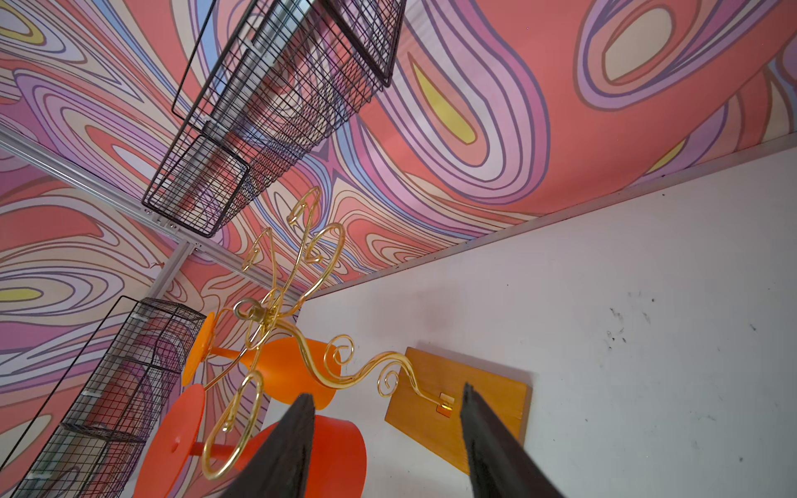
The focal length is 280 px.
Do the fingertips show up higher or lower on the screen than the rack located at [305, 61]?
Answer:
lower
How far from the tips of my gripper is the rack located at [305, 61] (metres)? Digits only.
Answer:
0.431
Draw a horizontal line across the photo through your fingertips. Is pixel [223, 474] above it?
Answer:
no
